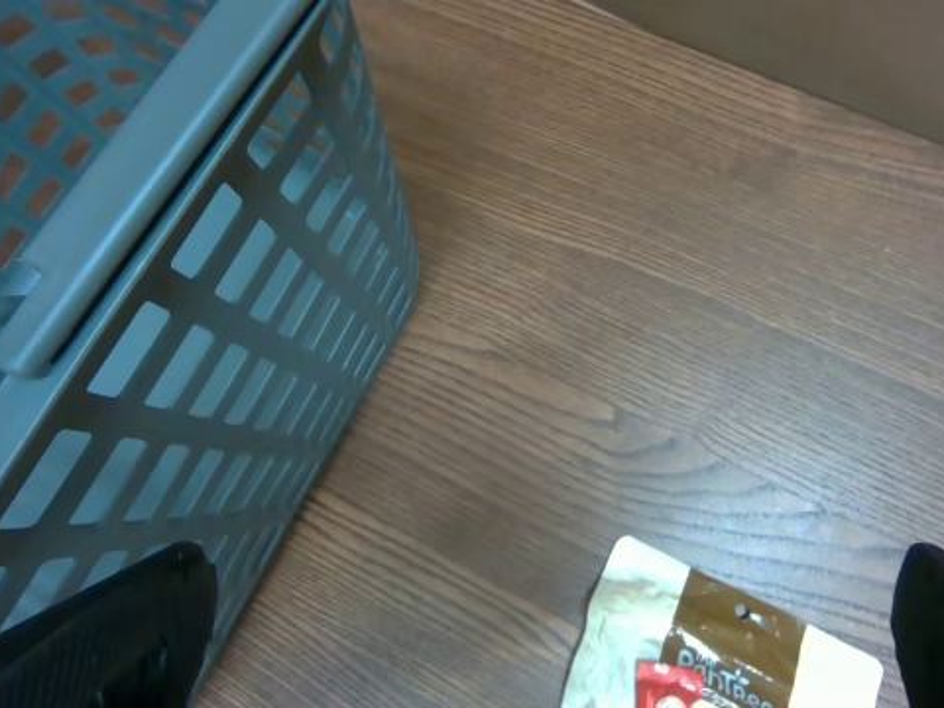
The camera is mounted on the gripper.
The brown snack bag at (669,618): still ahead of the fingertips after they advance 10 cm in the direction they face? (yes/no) Yes.
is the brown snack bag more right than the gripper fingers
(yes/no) Yes.
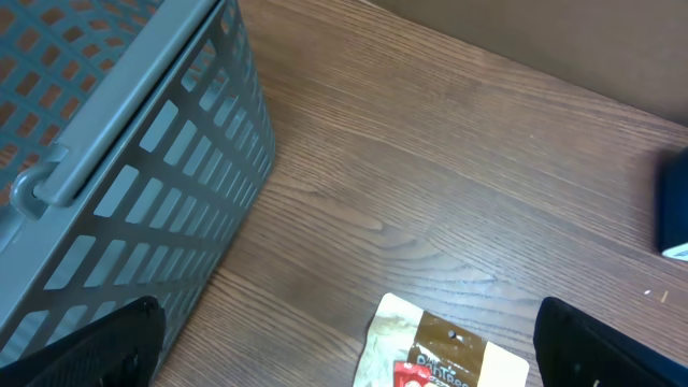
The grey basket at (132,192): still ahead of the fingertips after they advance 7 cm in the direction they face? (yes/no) Yes.
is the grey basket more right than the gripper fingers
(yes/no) No.
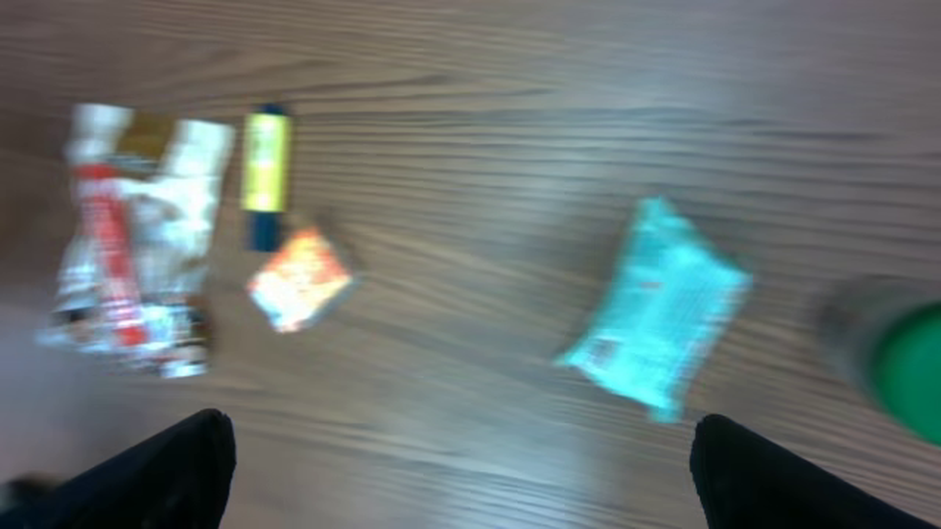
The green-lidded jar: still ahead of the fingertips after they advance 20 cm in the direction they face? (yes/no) No.
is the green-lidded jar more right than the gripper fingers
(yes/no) Yes.
